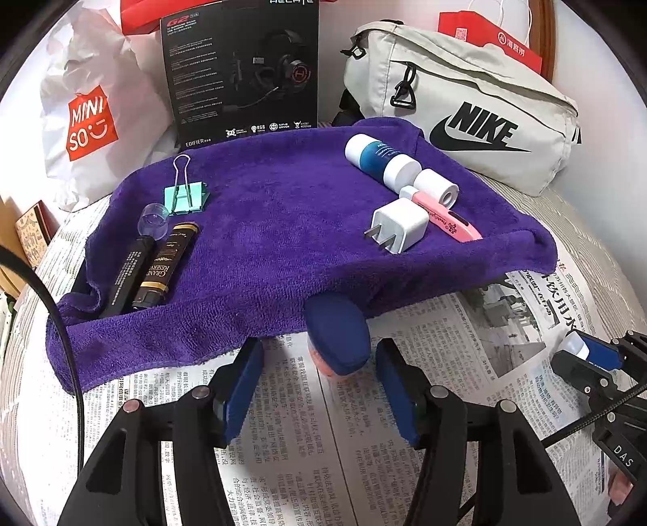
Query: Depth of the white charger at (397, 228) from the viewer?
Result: 14.4 cm
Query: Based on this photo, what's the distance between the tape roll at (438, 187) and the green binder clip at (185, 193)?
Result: 21.6 cm
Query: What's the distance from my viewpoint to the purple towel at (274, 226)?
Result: 17.7 cm
